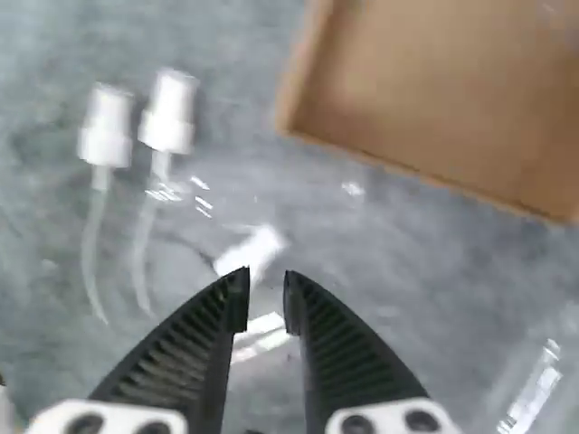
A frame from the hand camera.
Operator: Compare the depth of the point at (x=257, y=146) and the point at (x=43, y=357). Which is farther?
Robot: the point at (x=43, y=357)
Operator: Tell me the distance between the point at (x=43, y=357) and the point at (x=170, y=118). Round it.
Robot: around 7 in
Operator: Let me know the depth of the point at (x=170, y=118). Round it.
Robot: around 9 in
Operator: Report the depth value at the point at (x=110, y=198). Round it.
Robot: around 9 in
